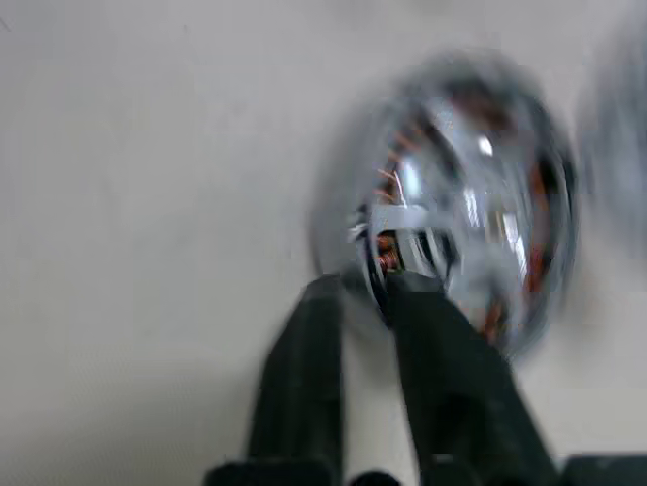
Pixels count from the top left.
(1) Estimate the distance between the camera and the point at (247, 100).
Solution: 11.1 cm.
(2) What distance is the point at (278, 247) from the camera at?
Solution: 11.5 cm.
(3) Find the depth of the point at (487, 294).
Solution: 12.5 cm.
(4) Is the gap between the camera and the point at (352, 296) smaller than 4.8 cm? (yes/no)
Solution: No.
